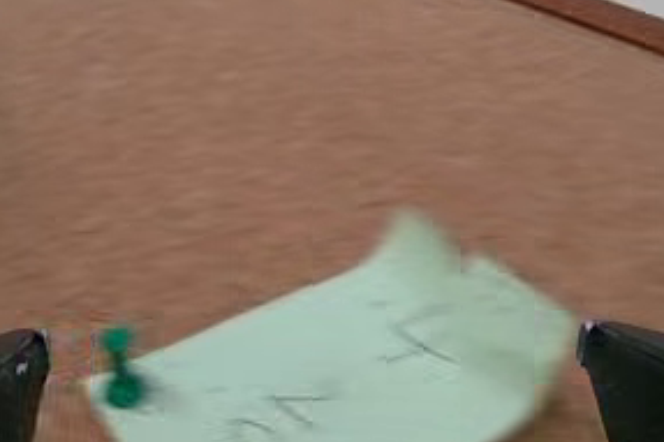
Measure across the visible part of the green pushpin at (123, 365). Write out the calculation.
Real size ~ 1.4 cm
Opposite edges: (122, 327), (125, 408)
Apparent size = sqrt((125 - 122)**2 + (408 - 327)**2) = 81 px
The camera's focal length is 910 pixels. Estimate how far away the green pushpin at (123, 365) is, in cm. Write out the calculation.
Depth = focal length * real size / apparent size = 910 * 1.4 / 81 = 15.7 cm
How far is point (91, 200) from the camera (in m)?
0.201
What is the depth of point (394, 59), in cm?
25.0
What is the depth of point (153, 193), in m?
0.204
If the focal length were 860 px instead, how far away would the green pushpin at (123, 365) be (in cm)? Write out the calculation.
Depth = focal length * real size / apparent size = 860 * 1.4 / 81 = 14.9 cm
